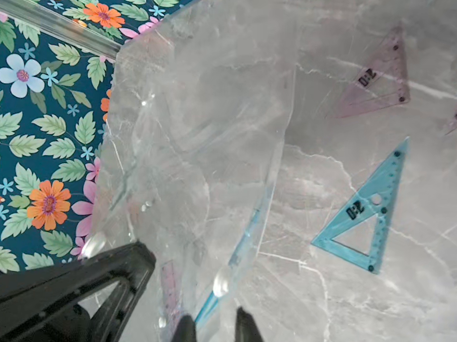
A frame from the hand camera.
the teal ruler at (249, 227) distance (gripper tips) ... 30.2 cm
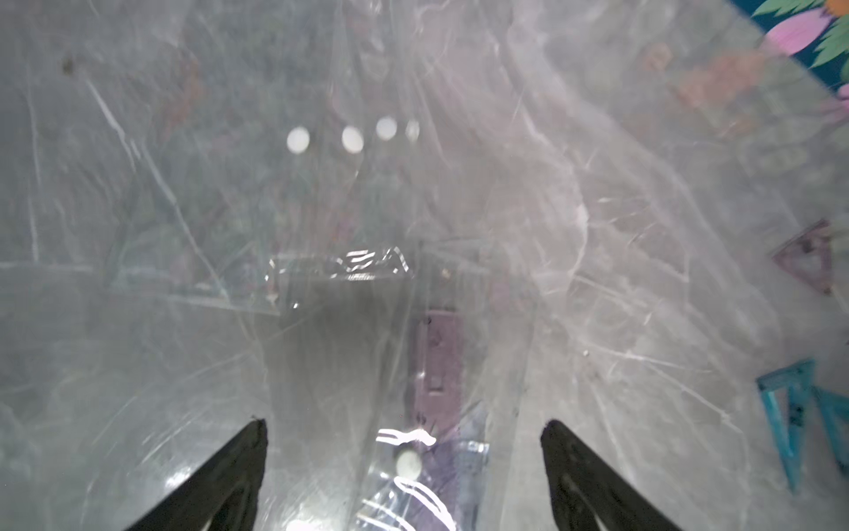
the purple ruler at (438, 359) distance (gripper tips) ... 7.6 cm
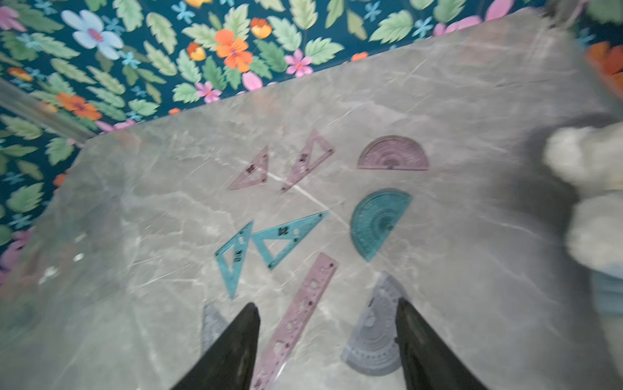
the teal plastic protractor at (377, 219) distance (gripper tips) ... 21.1 cm
